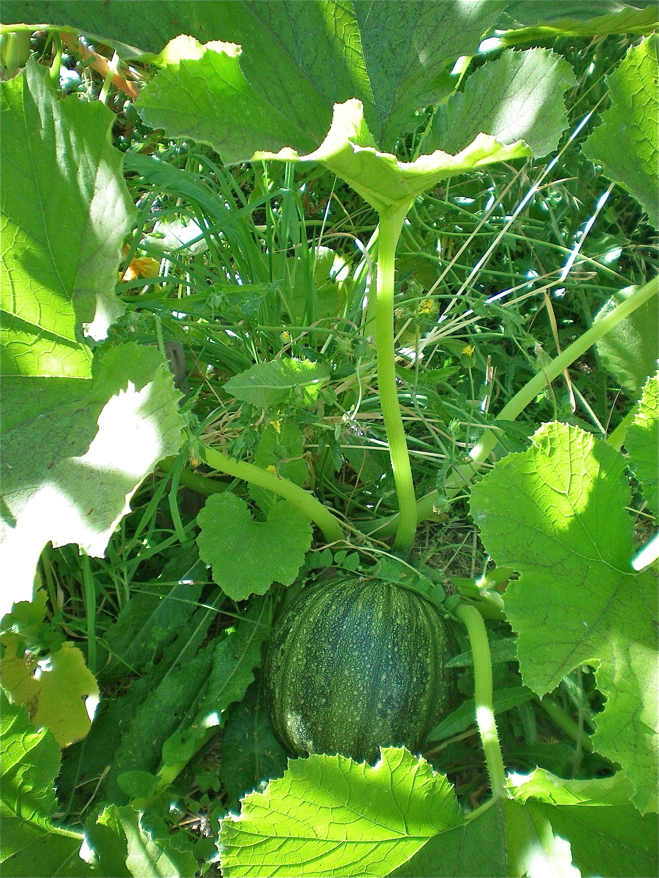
### i need the depth for the pumpkin stalk at (388, 378)
In cm, please.
about 101.9 centimetres

### i need the depth for the small heart-shaped leaf at (251, 544)
In cm, please.
about 110.7 centimetres

### i need the depth for the green pumpkin
In cm, please.
about 110.3 centimetres

### i need the depth for the pumpkin leaf at (507, 104)
In cm, please.
about 94.5 centimetres

### i need the depth for the large pumpkin leaf at (386, 168)
In cm, please.
about 84.0 centimetres

### i need the depth for pixel (651, 85)
In cm, please.
about 103.4 centimetres

### Let me know the depth of pixel (552, 263). In cm, please.
about 142.0 centimetres

### Pixel (1, 253) — depth (cm)?
about 95.2 centimetres

